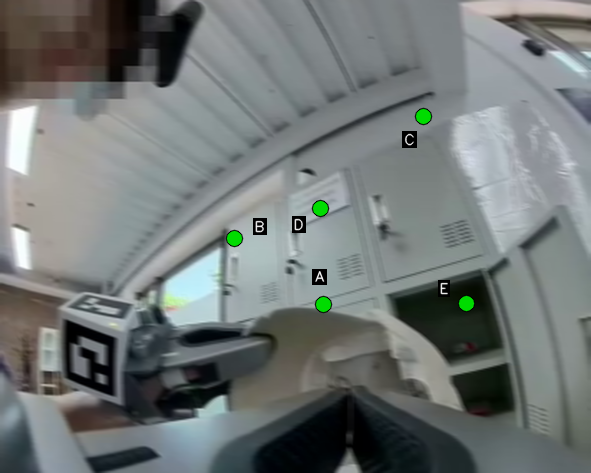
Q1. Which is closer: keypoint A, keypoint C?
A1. Keypoint A.

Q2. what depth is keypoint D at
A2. Approximately 0.722 m.

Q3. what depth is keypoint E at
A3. Approximately 0.622 m.

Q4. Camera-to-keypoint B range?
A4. Approximately 0.952 m.

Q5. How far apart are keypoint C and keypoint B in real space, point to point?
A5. Approximately 1.350 m.

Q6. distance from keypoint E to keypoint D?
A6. Approximately 0.656 m.

